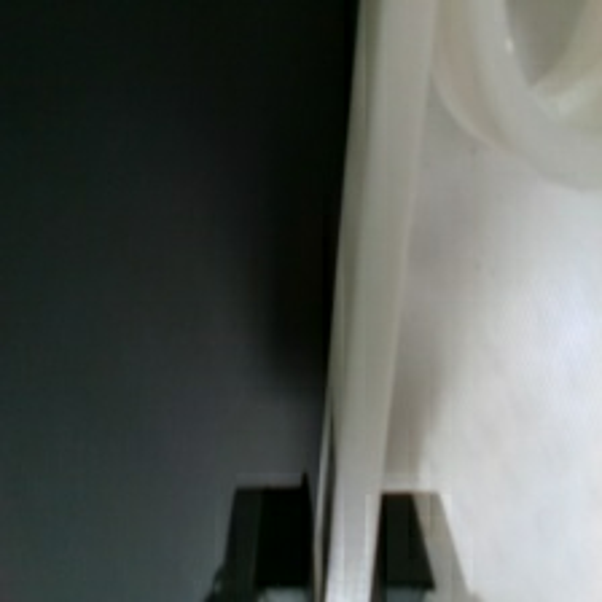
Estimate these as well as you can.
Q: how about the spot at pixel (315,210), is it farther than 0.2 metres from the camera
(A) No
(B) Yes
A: A
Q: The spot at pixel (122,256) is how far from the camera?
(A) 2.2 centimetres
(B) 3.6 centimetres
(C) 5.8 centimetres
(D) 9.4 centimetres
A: D
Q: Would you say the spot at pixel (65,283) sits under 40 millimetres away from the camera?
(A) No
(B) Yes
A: A
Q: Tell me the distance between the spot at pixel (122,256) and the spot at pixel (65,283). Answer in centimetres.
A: 1.4 centimetres.
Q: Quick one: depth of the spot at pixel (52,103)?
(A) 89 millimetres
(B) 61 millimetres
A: A
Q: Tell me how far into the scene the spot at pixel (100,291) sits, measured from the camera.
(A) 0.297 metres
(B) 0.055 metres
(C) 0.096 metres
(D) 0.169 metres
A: C
